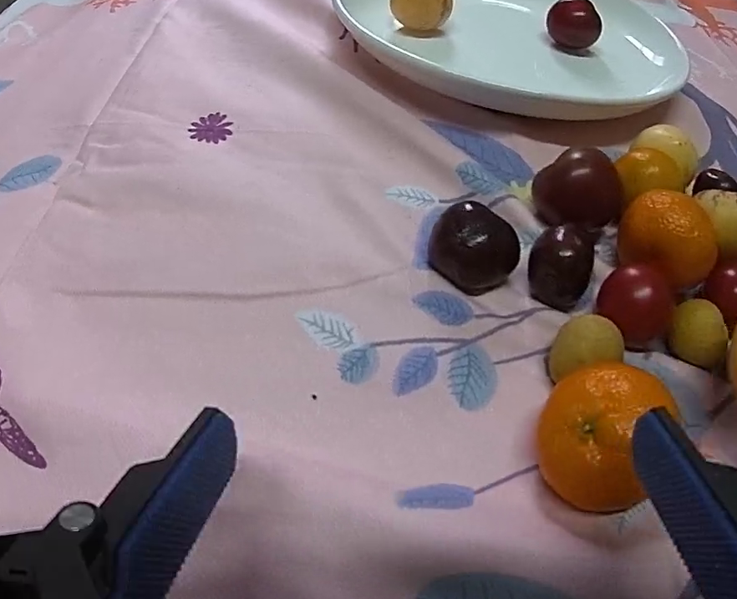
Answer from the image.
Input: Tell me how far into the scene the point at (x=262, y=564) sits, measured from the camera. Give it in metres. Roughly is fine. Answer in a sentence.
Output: The camera sees the point at (x=262, y=564) at a depth of 0.13 m.
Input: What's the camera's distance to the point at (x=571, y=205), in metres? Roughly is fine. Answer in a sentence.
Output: The point at (x=571, y=205) sits 0.20 m from the camera.
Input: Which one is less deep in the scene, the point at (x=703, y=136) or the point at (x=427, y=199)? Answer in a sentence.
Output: Of the two, the point at (x=703, y=136) and the point at (x=427, y=199), the one nearest the camera is the point at (x=427, y=199).
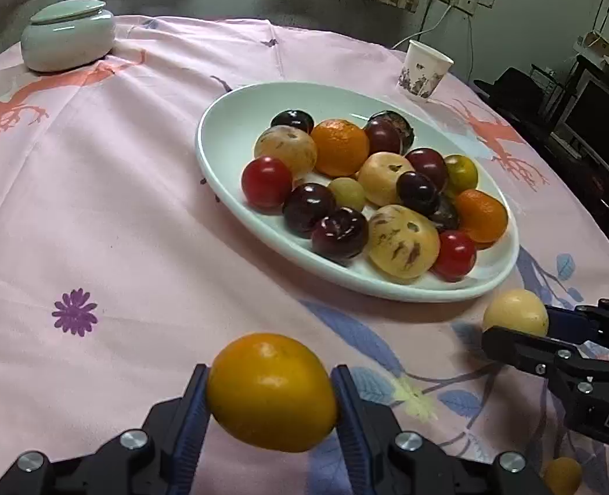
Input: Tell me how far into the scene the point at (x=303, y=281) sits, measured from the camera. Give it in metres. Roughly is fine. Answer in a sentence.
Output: The camera sees the point at (x=303, y=281) at a depth of 0.20 m.
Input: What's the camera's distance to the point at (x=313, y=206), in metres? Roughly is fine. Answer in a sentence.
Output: The point at (x=313, y=206) sits 0.20 m from the camera.
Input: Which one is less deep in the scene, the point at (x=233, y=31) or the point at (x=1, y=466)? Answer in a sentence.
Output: Of the two, the point at (x=233, y=31) and the point at (x=1, y=466), the one nearest the camera is the point at (x=1, y=466).
